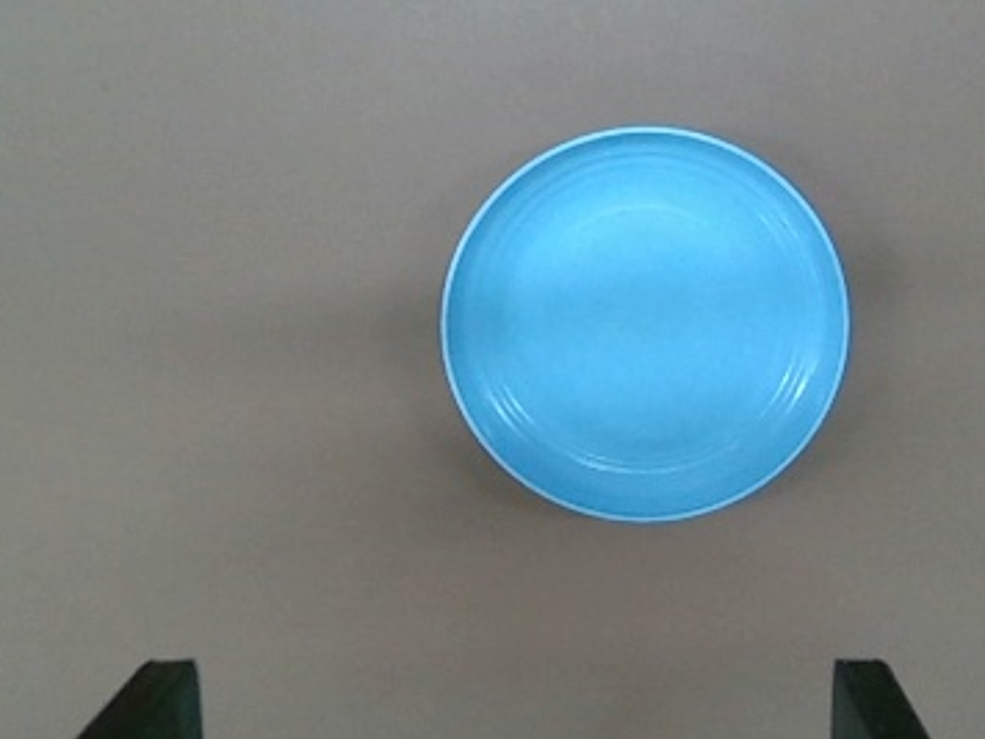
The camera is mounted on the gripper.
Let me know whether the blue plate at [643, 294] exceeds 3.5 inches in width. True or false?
True
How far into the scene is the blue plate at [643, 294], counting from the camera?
It's about 534 millimetres away.
